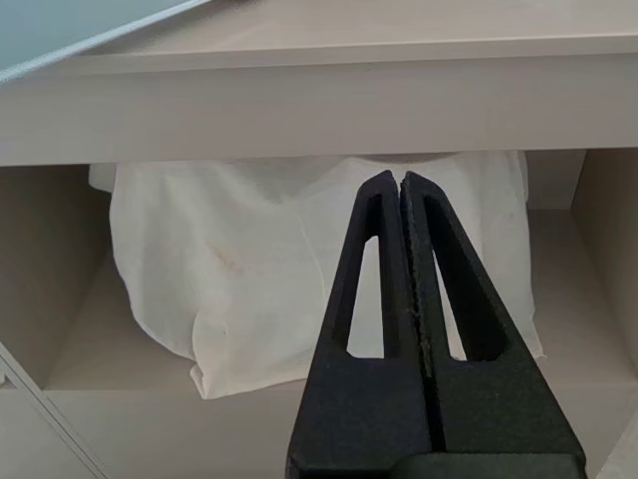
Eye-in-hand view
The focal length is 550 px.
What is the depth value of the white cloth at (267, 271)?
Depth: 70.3 cm.
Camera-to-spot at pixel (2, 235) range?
The spot at pixel (2, 235) sits about 72.2 cm away.
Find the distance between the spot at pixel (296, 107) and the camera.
About 43.7 cm.
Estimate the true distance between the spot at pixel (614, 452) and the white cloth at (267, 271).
I get 80.5 cm.
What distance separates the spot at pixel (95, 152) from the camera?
Approximately 48.6 cm.
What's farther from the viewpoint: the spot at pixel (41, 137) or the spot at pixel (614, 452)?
The spot at pixel (614, 452) is the more distant one.
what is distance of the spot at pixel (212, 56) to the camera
Close to 40.5 cm.
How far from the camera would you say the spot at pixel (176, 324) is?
Its depth is about 77.8 cm.
